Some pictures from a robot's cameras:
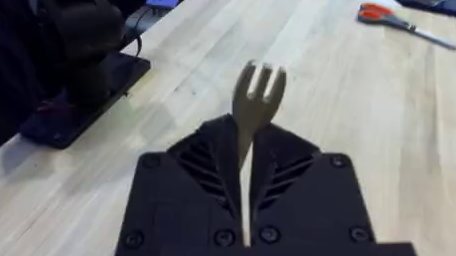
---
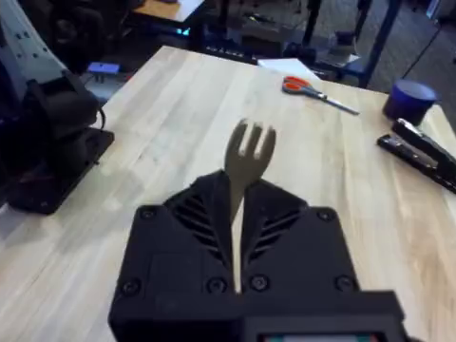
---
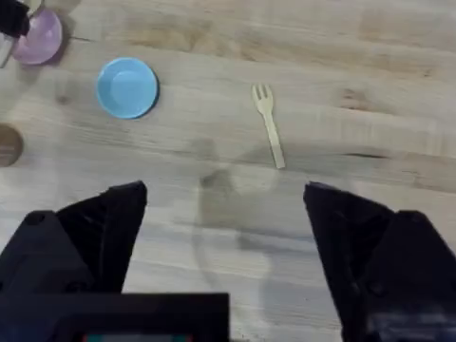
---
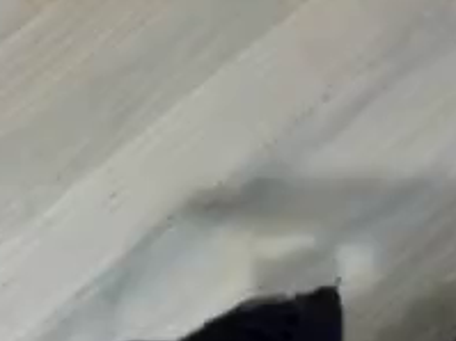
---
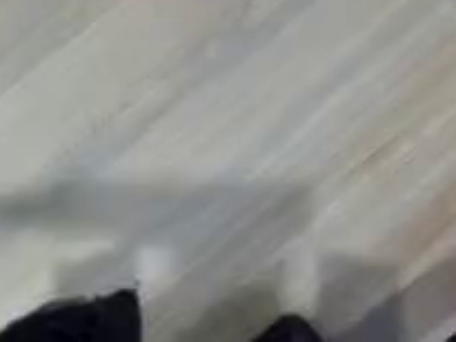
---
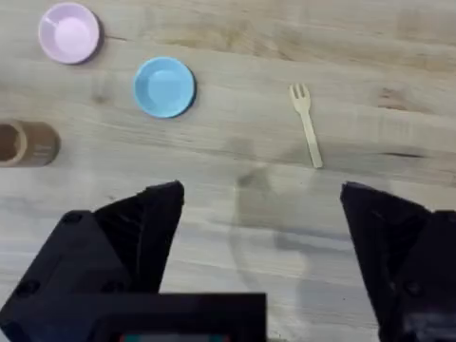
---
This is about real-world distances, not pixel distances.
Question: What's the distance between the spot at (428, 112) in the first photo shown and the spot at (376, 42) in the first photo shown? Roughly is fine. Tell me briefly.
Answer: Estimated: 0.20 meters.

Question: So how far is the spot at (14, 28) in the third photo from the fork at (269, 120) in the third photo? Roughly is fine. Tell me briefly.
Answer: Best guess: 0.31 meters.

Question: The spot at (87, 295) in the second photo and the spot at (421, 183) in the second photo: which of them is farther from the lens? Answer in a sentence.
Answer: The spot at (421, 183) in the second photo sits farther back.

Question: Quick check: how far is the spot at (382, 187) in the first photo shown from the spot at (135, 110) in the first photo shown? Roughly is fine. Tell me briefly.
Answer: ~0.33 meters

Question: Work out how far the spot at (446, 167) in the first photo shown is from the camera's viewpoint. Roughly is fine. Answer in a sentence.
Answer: The spot at (446, 167) in the first photo shown sits about 0.44 meters away.

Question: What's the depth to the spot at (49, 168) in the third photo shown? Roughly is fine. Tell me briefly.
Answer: About 0.46 meters from the camera.

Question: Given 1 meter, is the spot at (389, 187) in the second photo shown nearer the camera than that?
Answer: Yep.

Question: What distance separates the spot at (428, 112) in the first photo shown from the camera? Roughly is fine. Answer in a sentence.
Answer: It's roughly 0.51 meters from the lens.

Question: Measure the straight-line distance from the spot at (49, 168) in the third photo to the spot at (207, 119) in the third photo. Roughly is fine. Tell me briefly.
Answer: About 0.22 meters.

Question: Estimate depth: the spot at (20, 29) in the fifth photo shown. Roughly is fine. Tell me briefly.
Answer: Estimated at 0.45 meters.

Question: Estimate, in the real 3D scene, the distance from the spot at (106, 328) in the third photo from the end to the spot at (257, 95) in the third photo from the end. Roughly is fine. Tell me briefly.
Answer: roughly 0.15 meters

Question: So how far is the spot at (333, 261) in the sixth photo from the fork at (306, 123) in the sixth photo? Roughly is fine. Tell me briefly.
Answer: approx 0.19 meters

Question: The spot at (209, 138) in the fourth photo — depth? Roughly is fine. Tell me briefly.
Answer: 0.46 meters.

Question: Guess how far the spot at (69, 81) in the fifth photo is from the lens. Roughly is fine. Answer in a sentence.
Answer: It's roughly 0.45 meters from the lens.

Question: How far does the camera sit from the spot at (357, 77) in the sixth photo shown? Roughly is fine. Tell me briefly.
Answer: 0.45 meters, roughly.

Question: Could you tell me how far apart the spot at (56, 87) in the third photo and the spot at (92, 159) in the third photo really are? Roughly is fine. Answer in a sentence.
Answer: It's about 0.11 meters.

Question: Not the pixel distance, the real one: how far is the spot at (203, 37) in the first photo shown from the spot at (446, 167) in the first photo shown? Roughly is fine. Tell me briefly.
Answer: Estimated: 0.43 meters.

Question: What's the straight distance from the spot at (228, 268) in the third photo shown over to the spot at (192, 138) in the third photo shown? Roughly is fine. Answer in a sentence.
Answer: They're about 0.18 meters apart.

